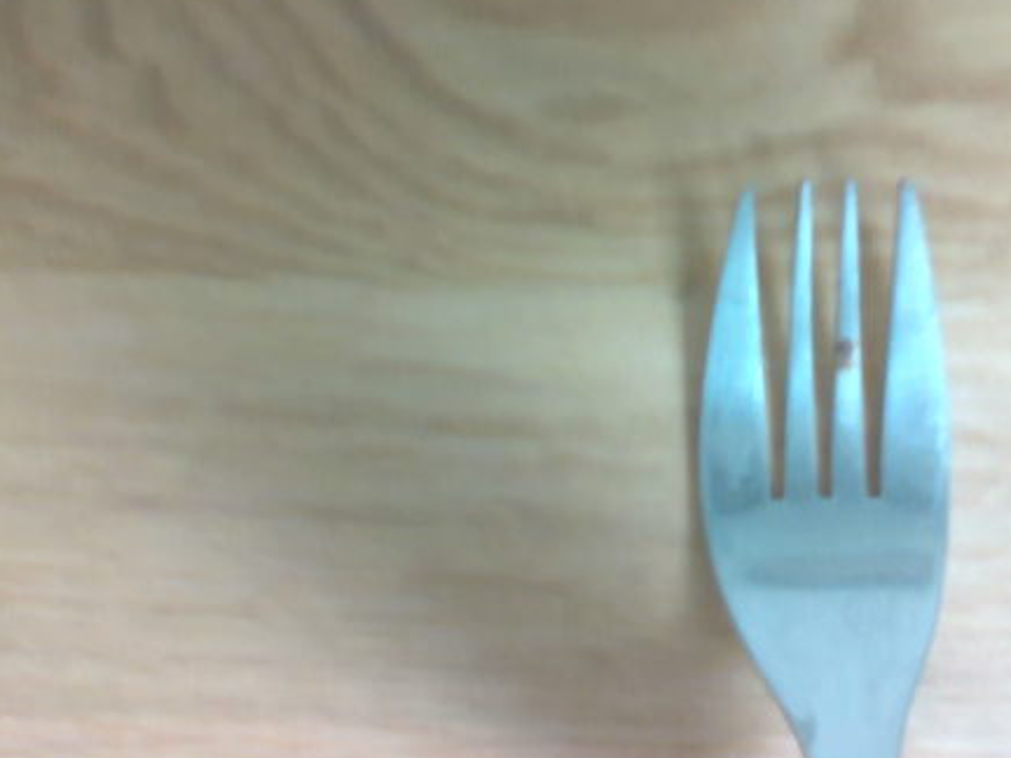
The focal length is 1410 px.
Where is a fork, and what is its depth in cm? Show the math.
Position in the image: (829, 579)
Edges: (705, 524), (946, 524)
Size in pixels = 946 - 705 = 241 px
Physical size: about 2.7 cm
Depth = focal length * physical size / size in pixels = 1410 * 2.7 / 241 = 15.8 cm
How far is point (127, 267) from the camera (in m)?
0.176
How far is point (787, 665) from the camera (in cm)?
16.0
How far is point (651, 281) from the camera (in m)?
0.176
